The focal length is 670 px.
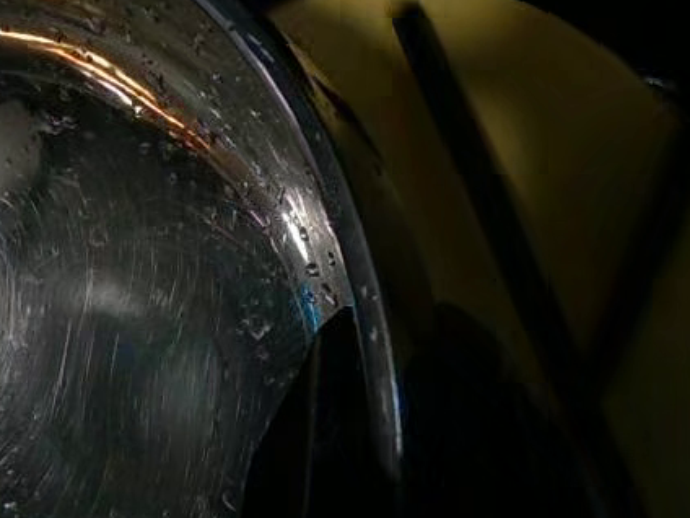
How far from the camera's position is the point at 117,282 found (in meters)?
0.138

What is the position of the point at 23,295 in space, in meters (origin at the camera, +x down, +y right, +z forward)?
(0.008, -0.072, 0.149)

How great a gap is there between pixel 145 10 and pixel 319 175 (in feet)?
0.190

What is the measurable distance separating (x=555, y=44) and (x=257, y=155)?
0.068 meters

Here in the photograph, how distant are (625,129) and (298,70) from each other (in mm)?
81

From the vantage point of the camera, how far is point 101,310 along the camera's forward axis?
140 millimetres

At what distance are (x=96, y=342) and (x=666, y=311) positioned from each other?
0.115 metres

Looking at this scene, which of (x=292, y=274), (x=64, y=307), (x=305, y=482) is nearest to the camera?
(x=305, y=482)

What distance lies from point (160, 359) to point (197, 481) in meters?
0.025

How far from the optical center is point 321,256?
11.5 centimetres

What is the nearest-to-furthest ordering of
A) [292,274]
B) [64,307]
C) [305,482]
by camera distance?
[305,482], [292,274], [64,307]

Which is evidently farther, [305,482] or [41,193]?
[41,193]

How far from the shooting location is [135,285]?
0.448ft

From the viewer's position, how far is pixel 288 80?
78 mm

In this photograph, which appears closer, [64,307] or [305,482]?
[305,482]

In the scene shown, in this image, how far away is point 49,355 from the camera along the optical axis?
0.479 ft

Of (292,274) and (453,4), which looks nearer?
(292,274)

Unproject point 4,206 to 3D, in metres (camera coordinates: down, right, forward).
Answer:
(-0.012, -0.078, 0.151)

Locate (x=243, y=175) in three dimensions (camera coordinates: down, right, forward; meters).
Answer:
(-0.016, -0.019, 0.124)

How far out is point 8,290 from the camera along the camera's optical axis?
0.491 feet

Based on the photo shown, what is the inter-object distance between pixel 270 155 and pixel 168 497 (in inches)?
2.83

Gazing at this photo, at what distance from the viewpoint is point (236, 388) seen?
0.127m

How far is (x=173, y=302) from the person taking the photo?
5.22 inches
